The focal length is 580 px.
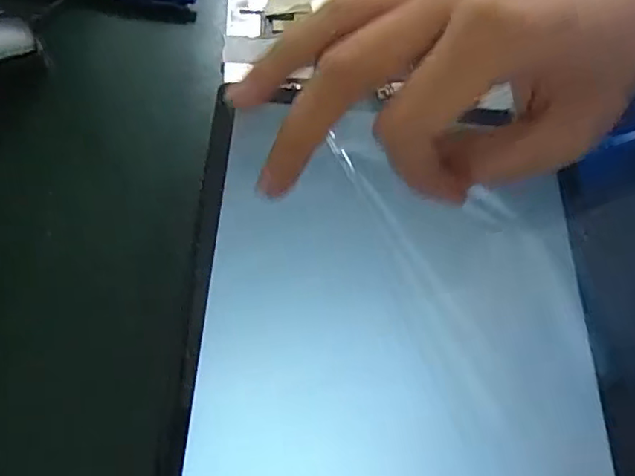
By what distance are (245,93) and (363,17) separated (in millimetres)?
44

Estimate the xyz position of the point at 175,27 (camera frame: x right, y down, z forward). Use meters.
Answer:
(-0.080, -0.118, 0.316)

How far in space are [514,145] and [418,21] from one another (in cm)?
4.9

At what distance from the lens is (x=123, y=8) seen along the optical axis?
0.308 metres

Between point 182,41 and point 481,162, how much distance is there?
0.658 ft

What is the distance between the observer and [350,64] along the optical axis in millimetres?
178

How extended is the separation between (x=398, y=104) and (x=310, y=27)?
4.0cm

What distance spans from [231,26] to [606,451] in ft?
0.828

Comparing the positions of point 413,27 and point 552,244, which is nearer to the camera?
point 413,27

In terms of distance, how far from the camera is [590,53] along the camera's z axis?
0.585 feet

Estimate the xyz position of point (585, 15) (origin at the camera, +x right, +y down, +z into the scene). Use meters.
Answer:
(0.078, -0.065, 0.178)

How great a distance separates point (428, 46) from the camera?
0.174 m

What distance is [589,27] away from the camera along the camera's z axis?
17.9 cm

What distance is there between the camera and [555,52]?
172 millimetres

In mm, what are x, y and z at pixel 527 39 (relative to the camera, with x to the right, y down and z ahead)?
(58, -55, 167)

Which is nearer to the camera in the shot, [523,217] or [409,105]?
[409,105]

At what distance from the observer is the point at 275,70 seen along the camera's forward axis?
18.9 cm

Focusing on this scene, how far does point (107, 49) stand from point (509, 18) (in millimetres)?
228

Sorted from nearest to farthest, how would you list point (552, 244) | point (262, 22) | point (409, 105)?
point (409, 105), point (552, 244), point (262, 22)

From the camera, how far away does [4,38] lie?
0.272 metres

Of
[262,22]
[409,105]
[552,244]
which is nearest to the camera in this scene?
[409,105]

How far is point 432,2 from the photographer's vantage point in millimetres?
174

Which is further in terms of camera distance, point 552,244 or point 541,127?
point 552,244
